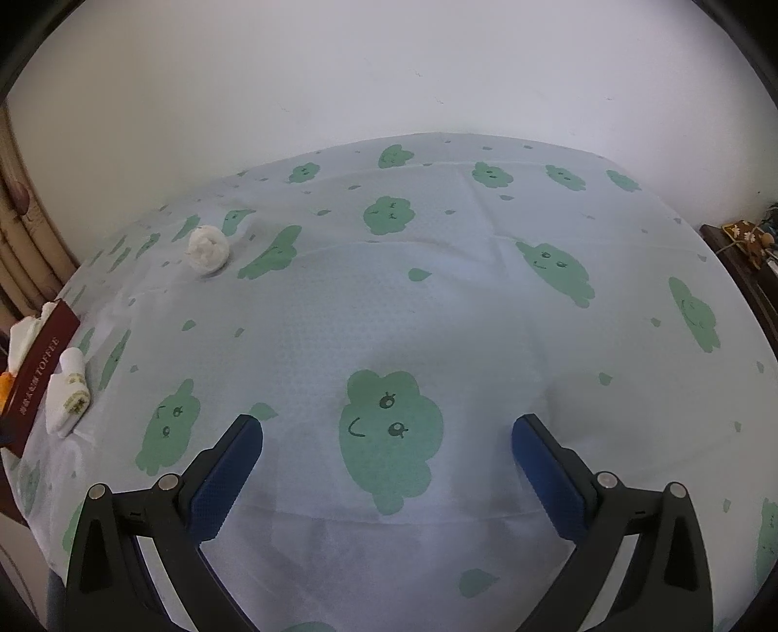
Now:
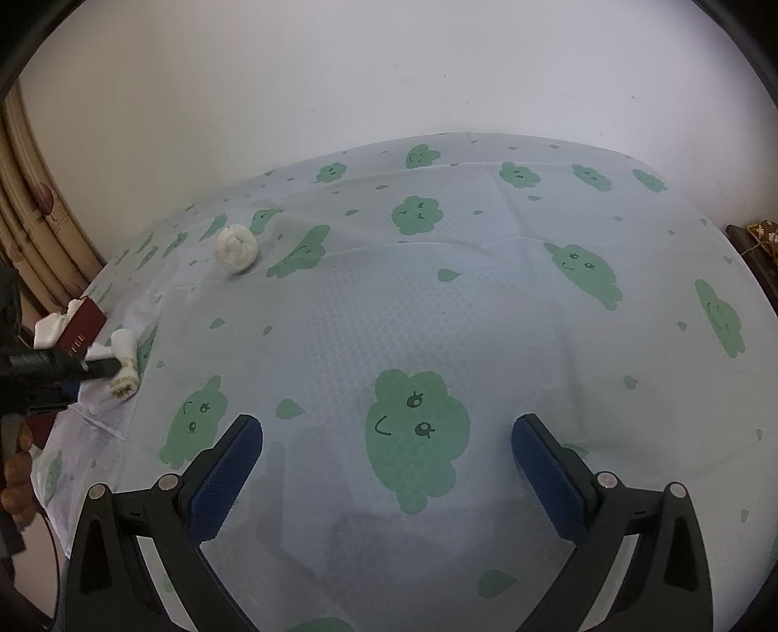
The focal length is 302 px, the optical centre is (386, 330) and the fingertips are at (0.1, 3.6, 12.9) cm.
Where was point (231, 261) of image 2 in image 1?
[202, 262]
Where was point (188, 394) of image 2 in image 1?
[161, 399]
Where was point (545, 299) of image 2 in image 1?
[516, 297]
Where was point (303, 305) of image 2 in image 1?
[274, 306]
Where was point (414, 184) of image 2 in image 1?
[386, 184]
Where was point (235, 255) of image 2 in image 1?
[206, 257]
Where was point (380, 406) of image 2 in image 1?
[353, 408]
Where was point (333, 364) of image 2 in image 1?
[302, 366]
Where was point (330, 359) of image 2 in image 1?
[299, 361]
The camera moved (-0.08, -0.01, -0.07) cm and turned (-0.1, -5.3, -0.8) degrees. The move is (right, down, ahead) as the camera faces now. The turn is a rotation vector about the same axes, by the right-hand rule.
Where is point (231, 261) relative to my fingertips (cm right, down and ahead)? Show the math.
Same point in image 1: (202, 262)
Lens distortion: too large to triangulate
Depth ≈ 23.3 cm
Right of the camera ≈ -13.6 cm
Down from the camera ≈ -6.0 cm
From the fingertips = (right, down, depth) − fingertips = (-13.6, -6.0, 23.3) − (0.1, 3.6, 12.9) = (-13.7, -9.6, 10.4) cm
Between the fingers? no
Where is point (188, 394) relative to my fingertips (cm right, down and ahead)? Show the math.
Same point in image 1: (161, 399)
Lens distortion: too large to triangulate
Depth ≈ 16.7 cm
Right of the camera ≈ -13.3 cm
Down from the camera ≈ 4.3 cm
From the fingertips = (right, down, depth) − fingertips = (-13.3, 4.3, 16.7) − (0.1, 3.6, 12.9) = (-13.4, 0.7, 3.8) cm
Between the fingers? no
